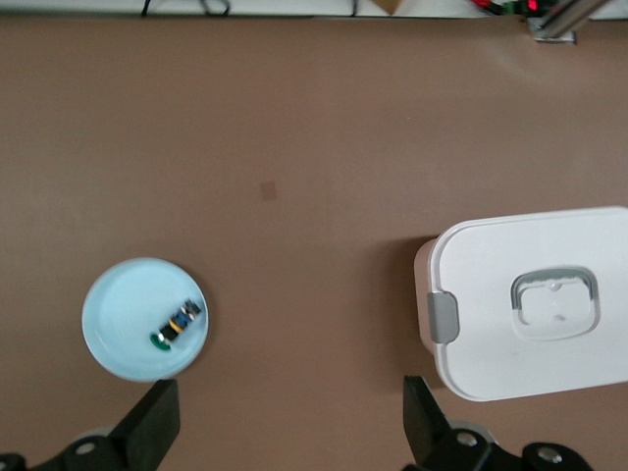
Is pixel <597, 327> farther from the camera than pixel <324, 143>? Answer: no
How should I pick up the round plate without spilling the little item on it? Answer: Grip the rim and keep it level.
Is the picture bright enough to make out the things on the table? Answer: Yes, it's adequately lit.
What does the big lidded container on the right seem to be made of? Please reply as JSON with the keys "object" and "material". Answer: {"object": "lidded container", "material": "plastic"}
